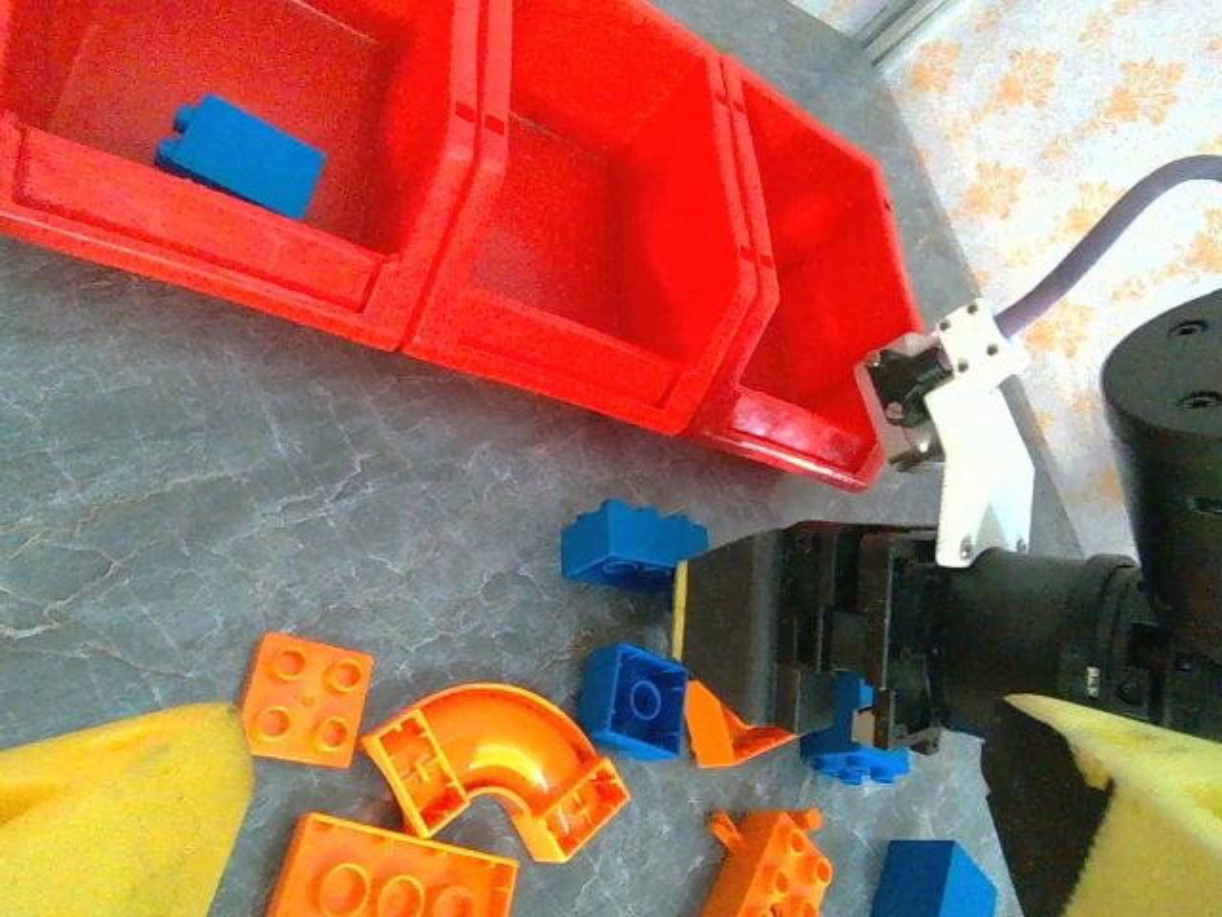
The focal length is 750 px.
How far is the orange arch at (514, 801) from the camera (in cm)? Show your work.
Real size: about 6.4 cm
Opposite edges: (425, 700), (566, 859)
Apparent size = sqrt((566 - 425)^2 + (859 - 700)^2) = 213 px
Distance = focal length * real size / apparent size = 750 * 6.4 / 213 = 22.5 cm
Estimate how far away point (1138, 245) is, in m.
0.592
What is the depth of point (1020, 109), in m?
0.660
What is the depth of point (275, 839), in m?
0.198
